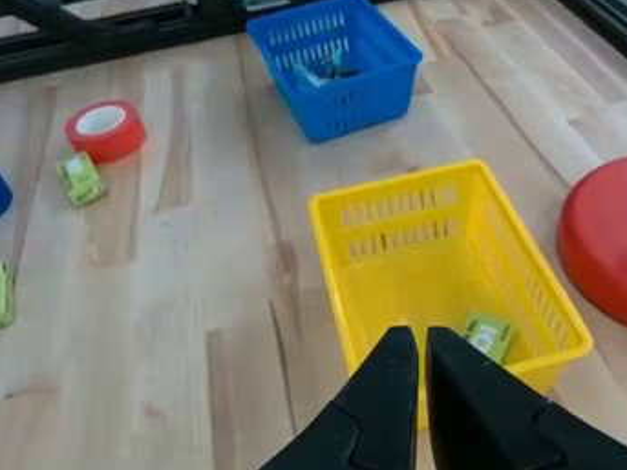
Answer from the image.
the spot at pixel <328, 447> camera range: 6.4 cm
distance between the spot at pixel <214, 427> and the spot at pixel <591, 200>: 26.2 cm
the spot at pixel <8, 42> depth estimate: 67.9 cm
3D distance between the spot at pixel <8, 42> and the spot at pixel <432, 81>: 46.2 cm
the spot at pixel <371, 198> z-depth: 36.2 cm
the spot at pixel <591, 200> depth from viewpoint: 35.9 cm
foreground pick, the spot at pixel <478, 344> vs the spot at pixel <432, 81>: the spot at pixel <478, 344>
